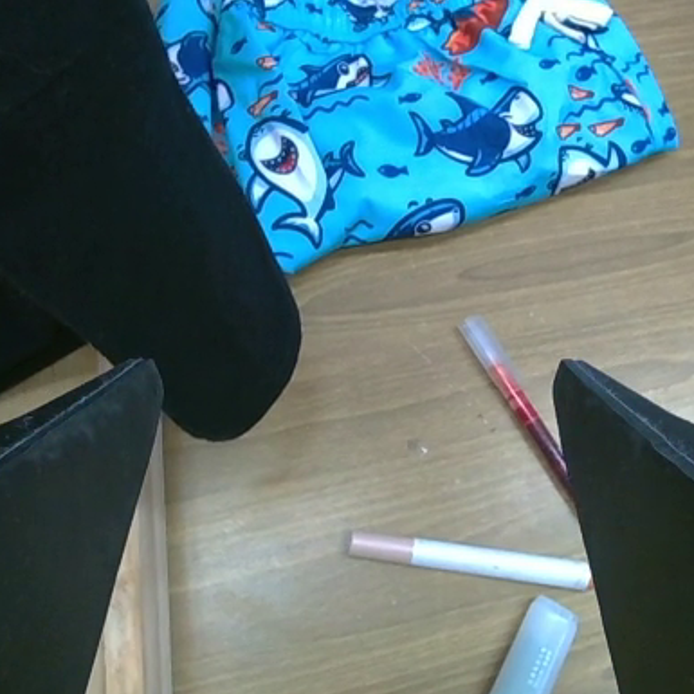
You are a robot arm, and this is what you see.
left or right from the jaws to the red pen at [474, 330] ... Right.
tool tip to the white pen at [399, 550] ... 22.1 centimetres.
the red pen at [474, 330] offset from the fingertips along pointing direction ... 15.3 centimetres.
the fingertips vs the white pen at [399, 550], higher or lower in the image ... Higher.
